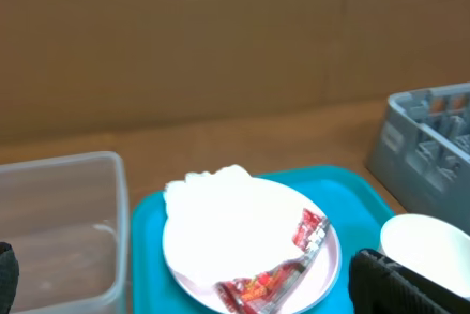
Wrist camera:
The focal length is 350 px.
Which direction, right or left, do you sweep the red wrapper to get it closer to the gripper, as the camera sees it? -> left
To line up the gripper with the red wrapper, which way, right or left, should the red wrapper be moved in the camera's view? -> left
